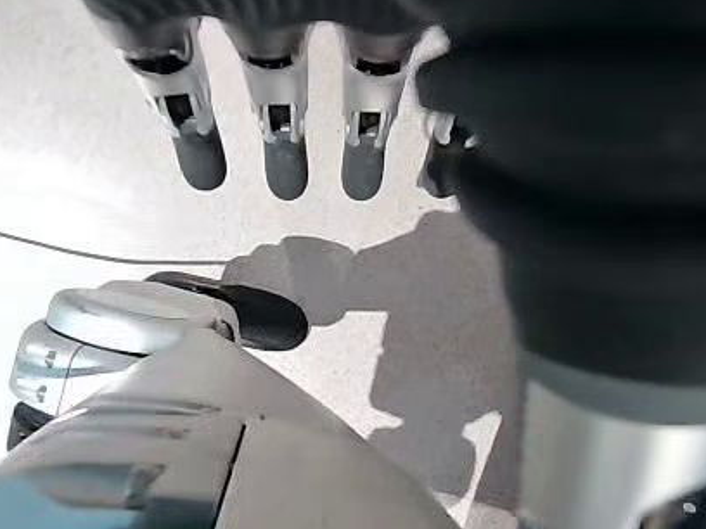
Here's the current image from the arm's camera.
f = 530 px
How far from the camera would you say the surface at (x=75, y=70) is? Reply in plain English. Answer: The surface at (x=75, y=70) has a depth from the camera of 0.581 meters.
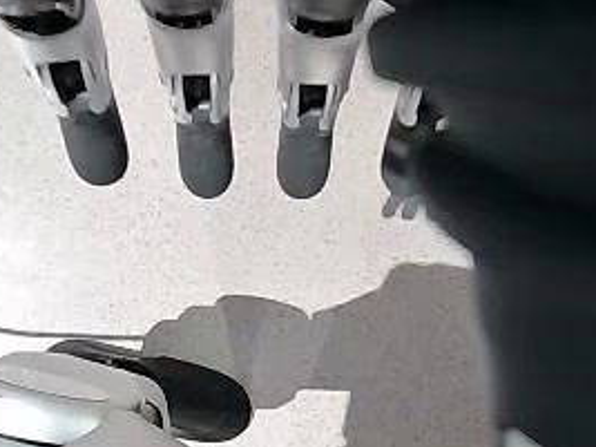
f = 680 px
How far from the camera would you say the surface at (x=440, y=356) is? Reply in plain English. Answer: The surface at (x=440, y=356) has a depth from the camera of 0.696 meters.
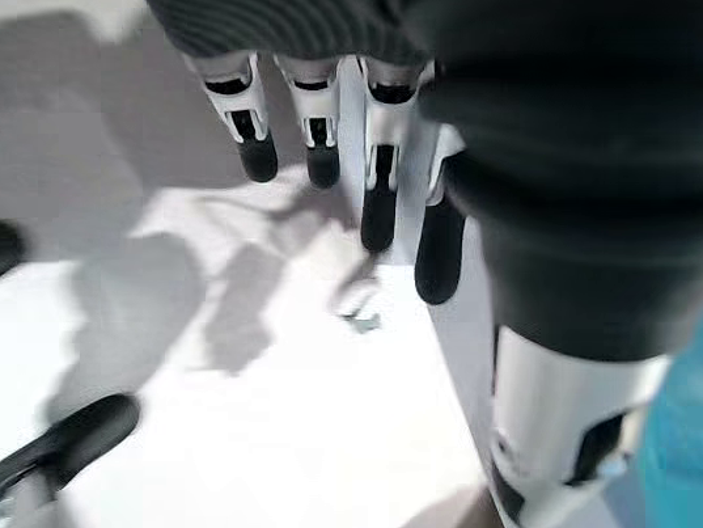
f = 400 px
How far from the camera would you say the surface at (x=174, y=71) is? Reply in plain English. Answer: The surface at (x=174, y=71) has a depth from the camera of 0.607 meters.
